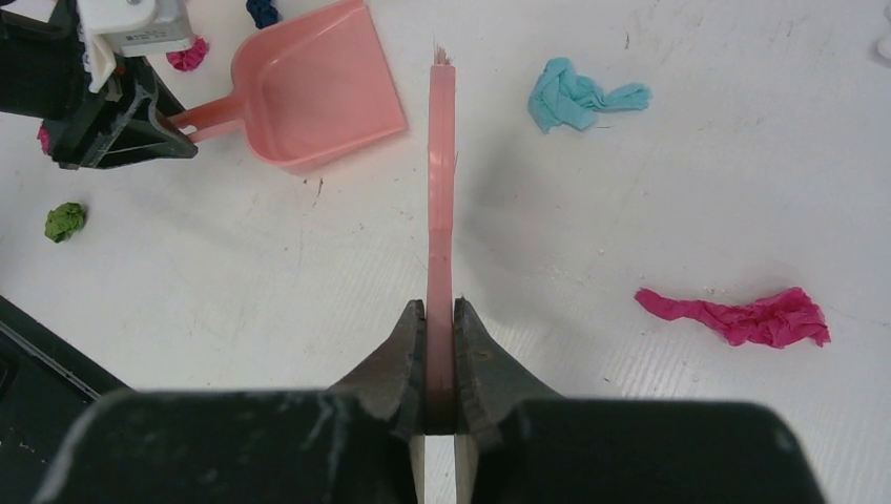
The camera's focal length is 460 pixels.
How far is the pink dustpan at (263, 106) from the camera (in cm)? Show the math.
True size ≈ 17.3 cm
Edges: (191, 132), (386, 62)
Size in the image = √((386 - 191)² + (132 - 62)²) = 207 px
Distance = focal length × true size / size in the image = 460 × 17.3 / 207 = 38.4 cm
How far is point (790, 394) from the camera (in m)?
0.263
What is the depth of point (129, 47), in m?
0.255
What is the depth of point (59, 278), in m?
0.464
